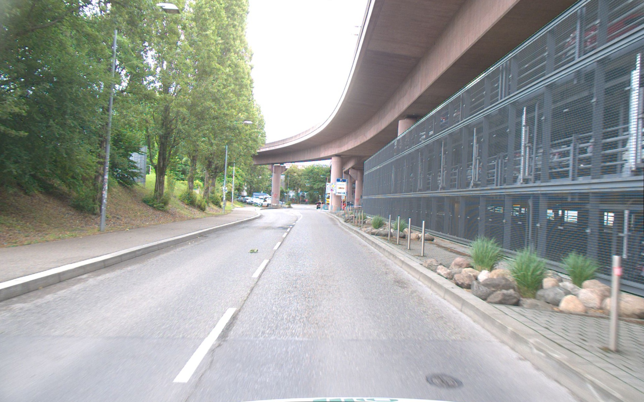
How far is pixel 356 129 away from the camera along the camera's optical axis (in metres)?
73.9

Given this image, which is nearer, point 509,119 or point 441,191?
point 509,119

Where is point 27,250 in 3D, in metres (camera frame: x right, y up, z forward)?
(-7.18, -1.20, 12.96)

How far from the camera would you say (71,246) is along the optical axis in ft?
45.9

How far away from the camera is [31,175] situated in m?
22.6

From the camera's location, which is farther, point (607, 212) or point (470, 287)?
point (607, 212)

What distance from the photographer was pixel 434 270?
1084cm

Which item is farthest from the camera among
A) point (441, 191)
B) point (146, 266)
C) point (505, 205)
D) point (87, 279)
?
point (441, 191)

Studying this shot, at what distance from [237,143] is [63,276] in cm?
3642

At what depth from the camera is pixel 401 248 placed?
1635 cm

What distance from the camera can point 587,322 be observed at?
262 inches

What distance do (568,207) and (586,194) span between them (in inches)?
19.6

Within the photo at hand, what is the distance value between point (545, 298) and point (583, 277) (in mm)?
1790

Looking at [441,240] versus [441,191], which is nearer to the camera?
[441,240]

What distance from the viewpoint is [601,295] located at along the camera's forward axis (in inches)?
334

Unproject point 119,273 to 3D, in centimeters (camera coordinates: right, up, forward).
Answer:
(-408, -143, 1063)

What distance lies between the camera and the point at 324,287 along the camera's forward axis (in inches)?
375

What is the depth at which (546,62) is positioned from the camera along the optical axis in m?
14.0

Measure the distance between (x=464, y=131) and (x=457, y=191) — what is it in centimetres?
234

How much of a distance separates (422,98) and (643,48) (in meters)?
26.6

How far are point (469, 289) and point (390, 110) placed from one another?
41.7 metres

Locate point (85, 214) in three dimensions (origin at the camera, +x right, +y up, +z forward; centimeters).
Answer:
(-1054, -71, 2360)

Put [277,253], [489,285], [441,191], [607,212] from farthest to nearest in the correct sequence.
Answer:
[441,191] → [277,253] → [607,212] → [489,285]
